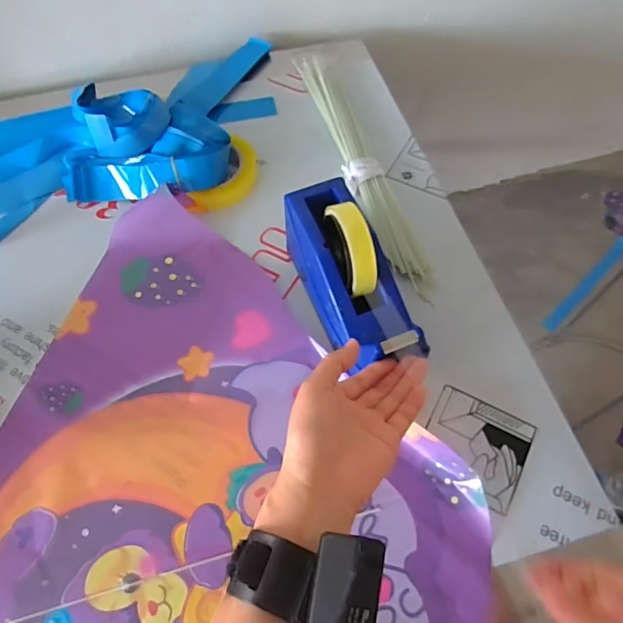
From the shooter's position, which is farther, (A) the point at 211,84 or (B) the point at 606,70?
(B) the point at 606,70

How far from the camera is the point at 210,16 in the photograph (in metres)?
0.76

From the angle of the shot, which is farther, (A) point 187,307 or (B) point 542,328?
(B) point 542,328

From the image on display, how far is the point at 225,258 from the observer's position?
572mm

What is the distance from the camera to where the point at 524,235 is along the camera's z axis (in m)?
1.20

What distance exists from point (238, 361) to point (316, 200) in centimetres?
18.1

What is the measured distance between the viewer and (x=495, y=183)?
127.4cm

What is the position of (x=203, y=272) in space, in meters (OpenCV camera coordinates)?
(-0.123, -0.045, 0.563)

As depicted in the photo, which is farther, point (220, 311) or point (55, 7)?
point (55, 7)

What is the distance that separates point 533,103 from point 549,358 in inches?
24.52

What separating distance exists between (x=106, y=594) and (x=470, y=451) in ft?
1.11

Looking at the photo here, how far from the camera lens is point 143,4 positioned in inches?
27.20

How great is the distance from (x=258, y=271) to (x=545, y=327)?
2.502 feet

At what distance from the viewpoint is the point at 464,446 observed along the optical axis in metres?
0.47

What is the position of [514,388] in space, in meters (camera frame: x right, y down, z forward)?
(0.202, 0.076, 0.491)

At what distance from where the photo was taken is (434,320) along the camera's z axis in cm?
52.7

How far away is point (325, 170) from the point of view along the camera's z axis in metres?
0.63

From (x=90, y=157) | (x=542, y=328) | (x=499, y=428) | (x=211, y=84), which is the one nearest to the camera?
(x=499, y=428)

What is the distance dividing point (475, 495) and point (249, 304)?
28.8 cm

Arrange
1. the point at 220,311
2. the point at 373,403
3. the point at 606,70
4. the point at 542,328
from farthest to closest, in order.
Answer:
the point at 606,70, the point at 542,328, the point at 220,311, the point at 373,403

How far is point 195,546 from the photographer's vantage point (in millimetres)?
427

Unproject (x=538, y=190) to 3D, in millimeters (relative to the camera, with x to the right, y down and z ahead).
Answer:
(574, -304, 1250)

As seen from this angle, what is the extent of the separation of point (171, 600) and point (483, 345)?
0.37 m
